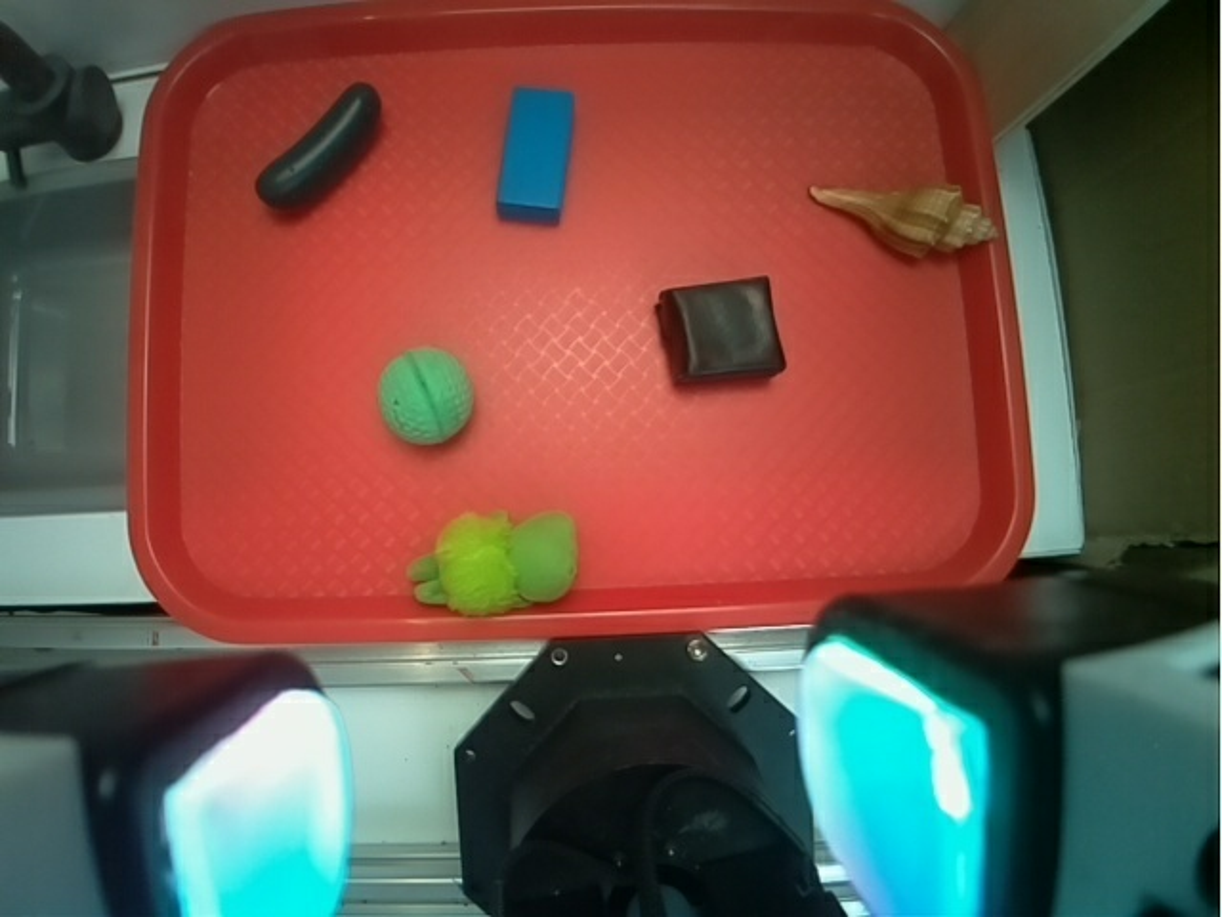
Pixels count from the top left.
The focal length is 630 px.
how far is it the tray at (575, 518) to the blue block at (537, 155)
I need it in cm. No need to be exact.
~17 cm
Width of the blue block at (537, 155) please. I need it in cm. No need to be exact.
~3 cm
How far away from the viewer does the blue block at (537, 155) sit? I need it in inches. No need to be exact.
~11 in
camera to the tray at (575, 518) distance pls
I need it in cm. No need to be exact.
~29 cm
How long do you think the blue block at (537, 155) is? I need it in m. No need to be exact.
~0.06 m
